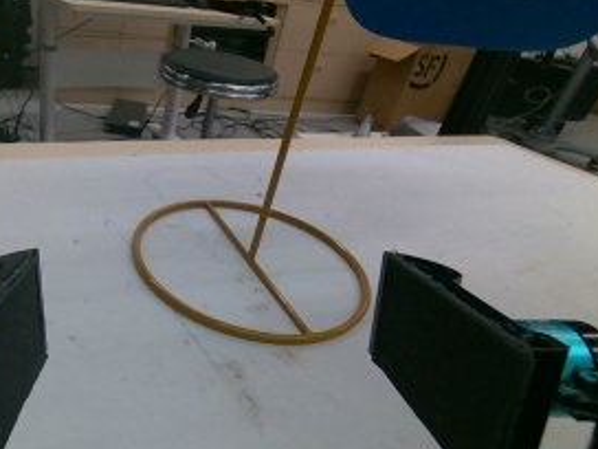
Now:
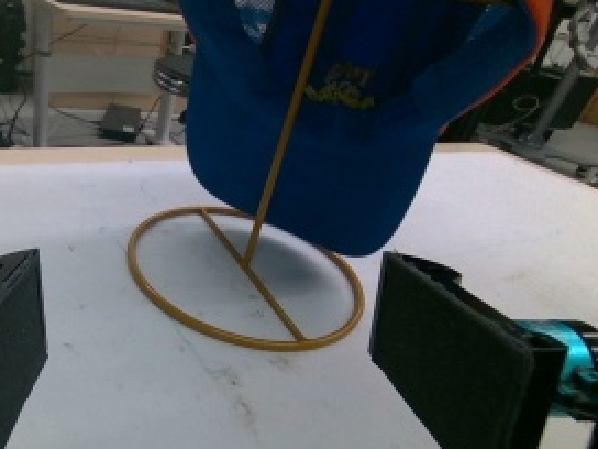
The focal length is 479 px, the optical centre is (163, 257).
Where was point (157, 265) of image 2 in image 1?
[161, 258]
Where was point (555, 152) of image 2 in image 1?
[567, 145]
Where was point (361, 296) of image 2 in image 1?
[367, 289]
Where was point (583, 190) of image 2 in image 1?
[596, 183]
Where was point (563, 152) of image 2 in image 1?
[576, 145]
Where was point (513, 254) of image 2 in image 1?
[522, 247]
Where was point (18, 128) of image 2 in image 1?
[24, 124]
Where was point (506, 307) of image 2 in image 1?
[512, 303]
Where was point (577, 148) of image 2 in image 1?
[589, 140]
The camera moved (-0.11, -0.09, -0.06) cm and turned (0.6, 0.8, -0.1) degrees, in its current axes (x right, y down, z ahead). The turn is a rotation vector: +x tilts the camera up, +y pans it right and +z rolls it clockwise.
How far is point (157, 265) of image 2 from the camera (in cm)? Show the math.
In image 1: (161, 258)
Lens distortion: small
Without the rotation = (161, 258) rotated by (-0.6, -0.8, 0.1) degrees = (154, 263)
Disparity in x = 154 - 157 = -3 px, too small to triangulate
Depth ≈ 32.1 cm
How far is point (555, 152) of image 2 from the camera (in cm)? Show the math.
In image 1: (567, 145)
Lens distortion: small
Without the rotation = (567, 145) rotated by (-0.6, -0.8, 0.1) degrees = (555, 152)
Disparity in x = 555 - 555 = 0 px, too small to triangulate
Depth ≈ 297.0 cm
